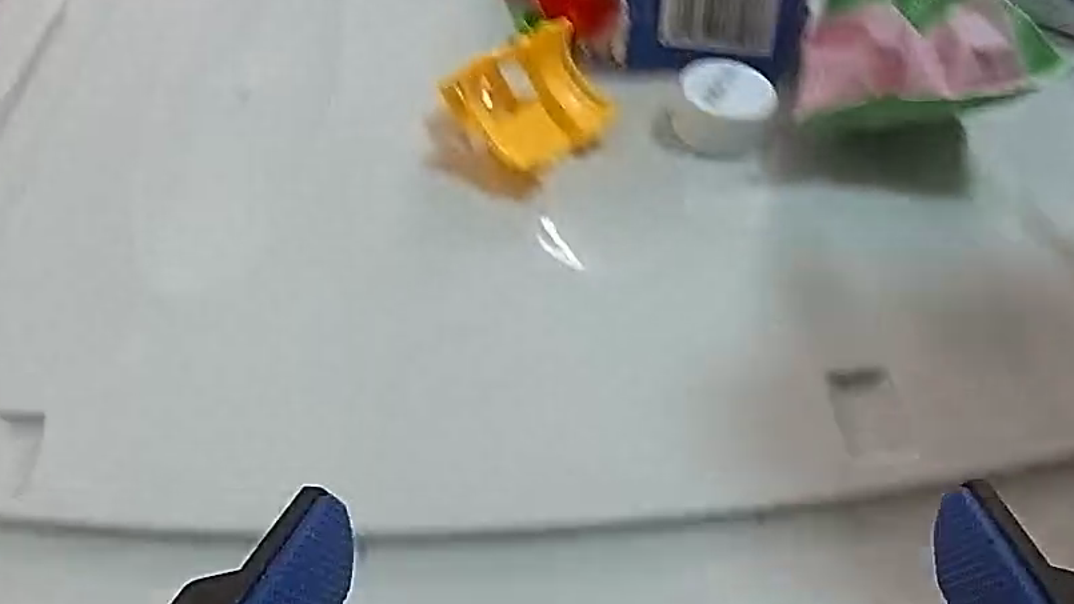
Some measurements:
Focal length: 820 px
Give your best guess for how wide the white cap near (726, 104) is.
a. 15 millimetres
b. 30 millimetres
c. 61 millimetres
b
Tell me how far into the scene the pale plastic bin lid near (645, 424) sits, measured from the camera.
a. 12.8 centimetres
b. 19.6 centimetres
b
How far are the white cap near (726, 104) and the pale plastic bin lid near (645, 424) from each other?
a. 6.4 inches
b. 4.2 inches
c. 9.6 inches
b
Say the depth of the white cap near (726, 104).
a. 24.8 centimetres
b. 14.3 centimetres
a
